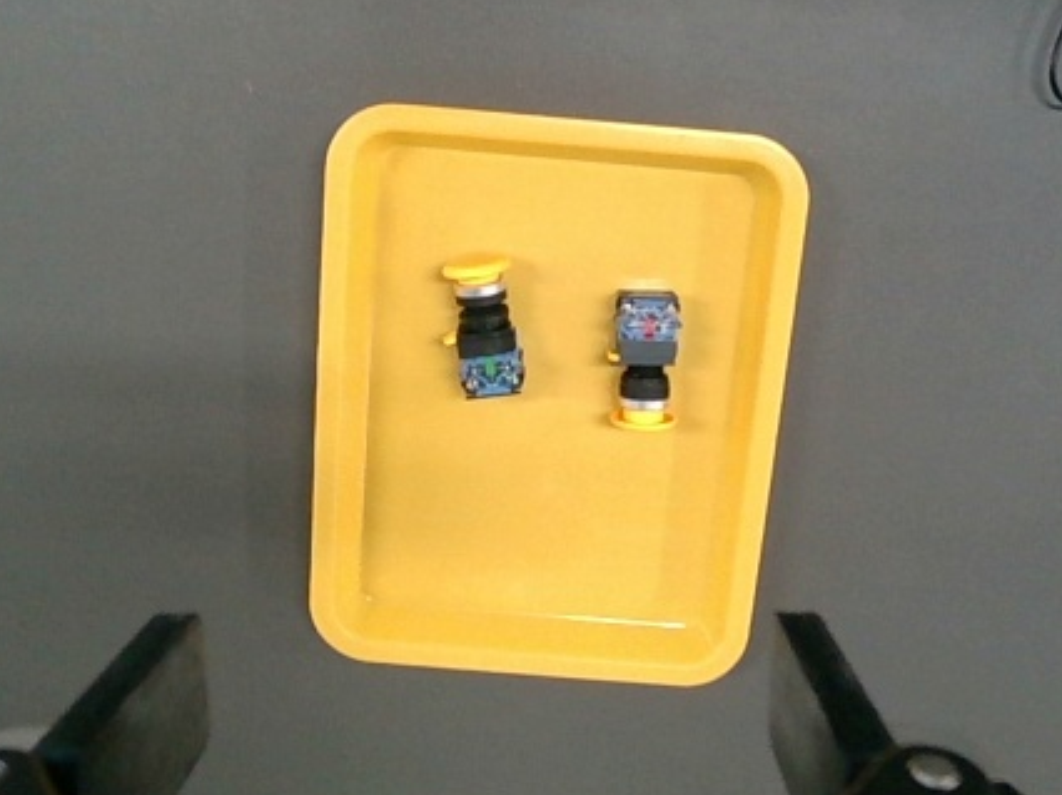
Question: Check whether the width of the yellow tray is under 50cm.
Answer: yes

